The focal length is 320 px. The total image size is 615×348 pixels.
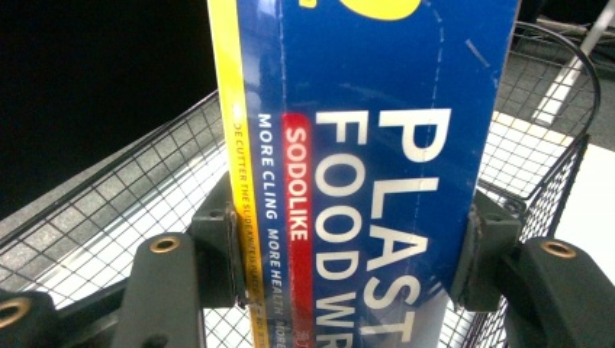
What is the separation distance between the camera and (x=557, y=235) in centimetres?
28.9

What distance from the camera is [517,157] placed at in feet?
1.148

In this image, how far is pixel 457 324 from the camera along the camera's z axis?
0.792 feet

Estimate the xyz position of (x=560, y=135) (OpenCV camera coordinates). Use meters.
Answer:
(0.311, -0.047, 0.383)

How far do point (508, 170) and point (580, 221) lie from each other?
0.077 meters

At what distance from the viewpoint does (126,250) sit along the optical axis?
0.304 m

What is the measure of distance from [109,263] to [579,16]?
85.39 inches

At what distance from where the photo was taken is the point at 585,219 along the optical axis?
0.296m

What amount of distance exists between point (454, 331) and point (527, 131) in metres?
0.271

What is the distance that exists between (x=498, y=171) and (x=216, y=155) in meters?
0.324

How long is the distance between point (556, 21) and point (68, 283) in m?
2.248

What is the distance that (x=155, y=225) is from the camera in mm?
328

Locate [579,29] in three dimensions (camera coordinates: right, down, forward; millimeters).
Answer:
(1333, -705, 1535)

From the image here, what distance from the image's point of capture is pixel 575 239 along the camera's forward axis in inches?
11.23

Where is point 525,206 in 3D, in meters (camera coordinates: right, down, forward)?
(0.213, 0.032, 0.305)

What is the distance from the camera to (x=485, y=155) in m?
0.355

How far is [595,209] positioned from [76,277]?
504 millimetres

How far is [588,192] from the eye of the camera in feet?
1.036
